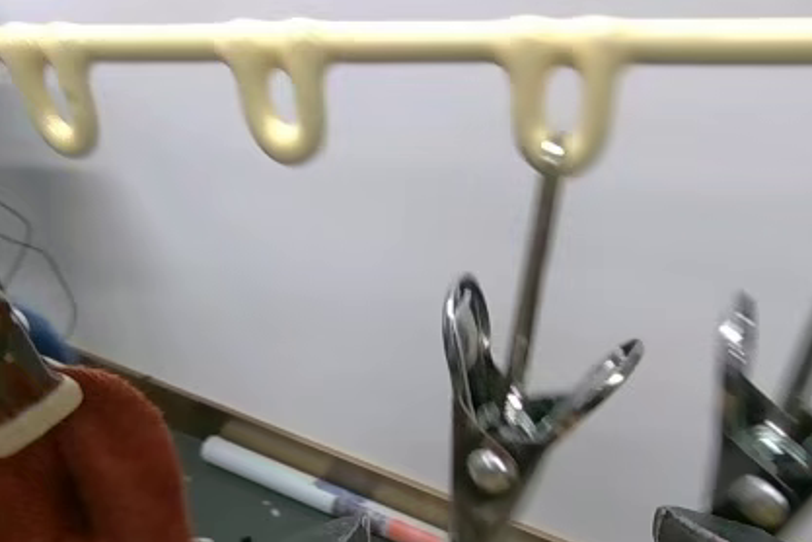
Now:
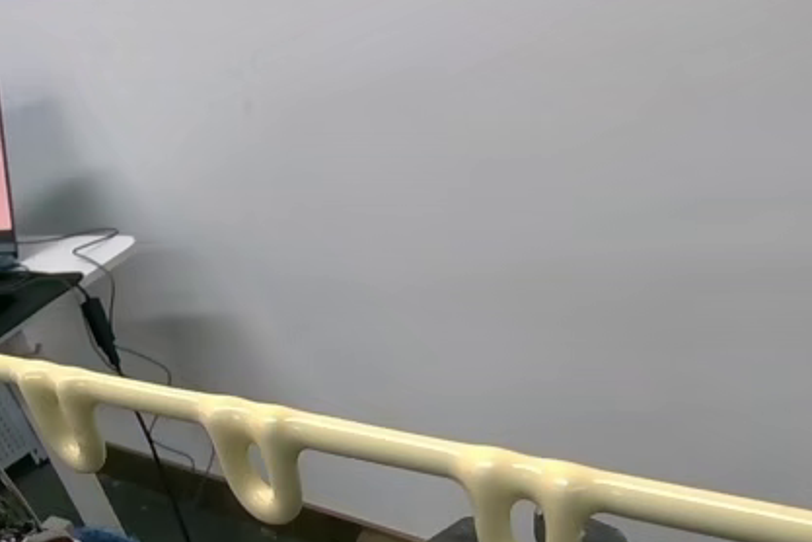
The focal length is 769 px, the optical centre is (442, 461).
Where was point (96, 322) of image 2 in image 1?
out of view
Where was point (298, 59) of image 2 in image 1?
out of view
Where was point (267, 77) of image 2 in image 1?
out of view
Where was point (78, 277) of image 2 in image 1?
out of view
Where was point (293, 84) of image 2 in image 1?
out of view
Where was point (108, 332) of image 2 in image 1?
out of view
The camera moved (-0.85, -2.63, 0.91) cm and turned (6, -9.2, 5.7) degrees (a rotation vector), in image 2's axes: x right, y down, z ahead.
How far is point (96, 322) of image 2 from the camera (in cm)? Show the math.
Same point in image 1: out of view, so can't triangulate
Estimated depth ≈ 94.4 cm
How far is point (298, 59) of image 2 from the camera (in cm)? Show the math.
Same point in image 1: out of view, so can't triangulate
Estimated depth ≈ 78.8 cm
